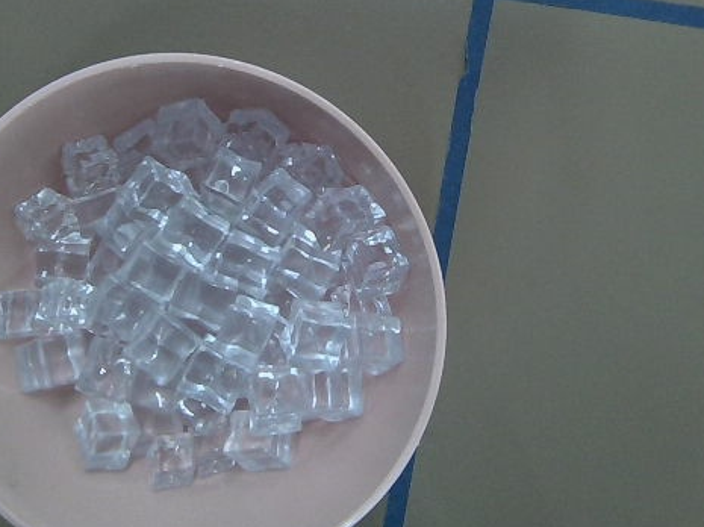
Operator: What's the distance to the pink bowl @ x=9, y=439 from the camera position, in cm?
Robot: 29.2 centimetres
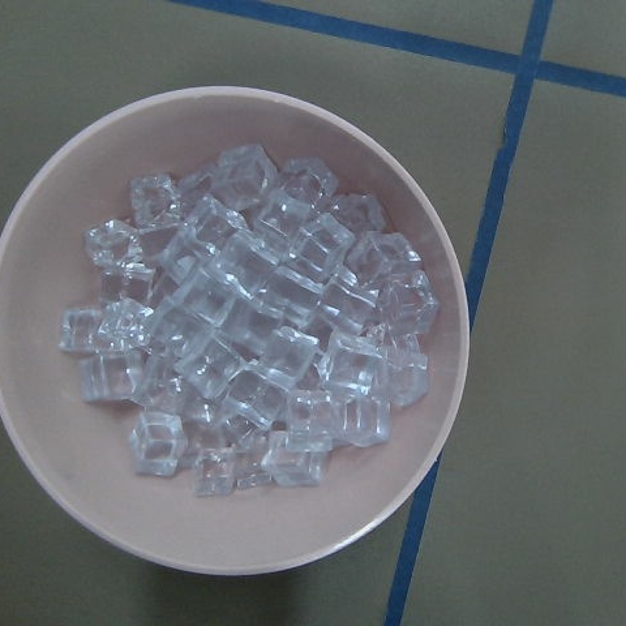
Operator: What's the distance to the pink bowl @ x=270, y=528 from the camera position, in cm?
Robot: 28.3 centimetres
